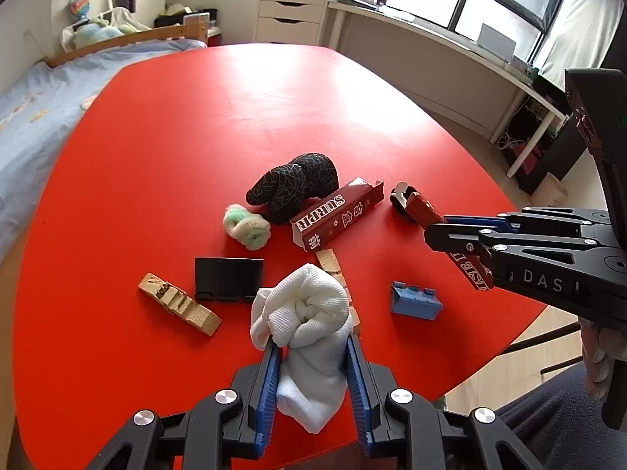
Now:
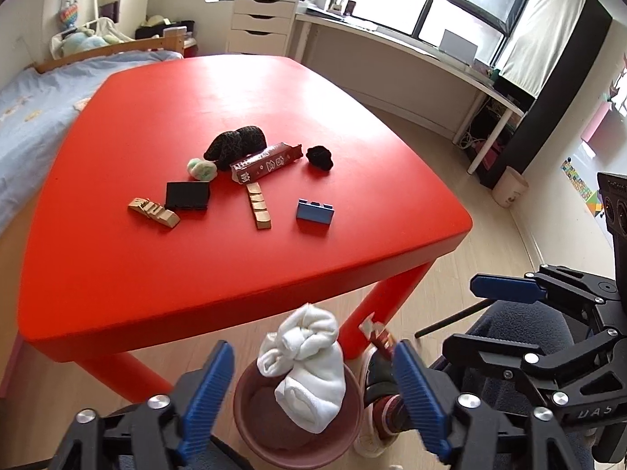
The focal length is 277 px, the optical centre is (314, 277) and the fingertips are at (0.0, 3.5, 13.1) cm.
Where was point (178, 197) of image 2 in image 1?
[215, 281]
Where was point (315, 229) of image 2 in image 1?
[416, 332]
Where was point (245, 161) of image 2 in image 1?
[312, 215]
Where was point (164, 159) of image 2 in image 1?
[189, 197]
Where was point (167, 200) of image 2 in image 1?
[197, 285]
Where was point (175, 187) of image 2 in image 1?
[208, 264]
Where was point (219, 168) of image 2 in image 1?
[273, 223]
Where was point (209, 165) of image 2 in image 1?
[260, 224]
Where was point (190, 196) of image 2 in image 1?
[235, 281]
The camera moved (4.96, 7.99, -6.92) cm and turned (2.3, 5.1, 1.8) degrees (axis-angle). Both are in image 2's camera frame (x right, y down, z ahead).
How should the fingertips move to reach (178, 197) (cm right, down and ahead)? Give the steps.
Same point in image 1: (215, 281)
Lens distortion: too large to triangulate
Estimated depth ≈ 21.3 cm
Right of the camera ≈ -11.8 cm
Down from the camera ≈ -7.0 cm
Offset = (right, down, depth) - fingertips = (-11.8, -7.0, 21.3) - (0.0, 3.5, 13.1) = (-11.8, -10.5, 8.2) cm
Between the fingers? no
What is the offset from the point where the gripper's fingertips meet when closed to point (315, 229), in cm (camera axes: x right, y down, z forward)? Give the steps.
Same point in image 1: (416, 332)
Lens distortion: small
Corrected for the turn = (416, 332) rotated by (-2.3, -5.1, -1.8) degrees = (391, 339)
Disparity in y = 339 - 229 = 110 px
Pixels from centre = 339 - 277 = 62 px
Depth = (focal length × move down - pixels from centre × move ahead) / disparity = (277 × 7.99 - 62 × (-6.92)) / 110 = (2213.23 - (-429.04)) / 110 = 2642.27 / 110 = 24.0 cm
Right of the camera = (x - centre x) × depth / focal length = (315 - 314) × 24.0 / 277 = 0.1 cm
Down from the camera = (y - centre y) × depth / focal length = (229 - 277) × 24.0 / 277 = -4.2 cm
Offset = (right, down, depth) - fingertips = (0.1, -4.2, 24.0) - (0.0, 3.5, 13.1) = (0.1, -7.7, 10.9) cm
Between the fingers? no
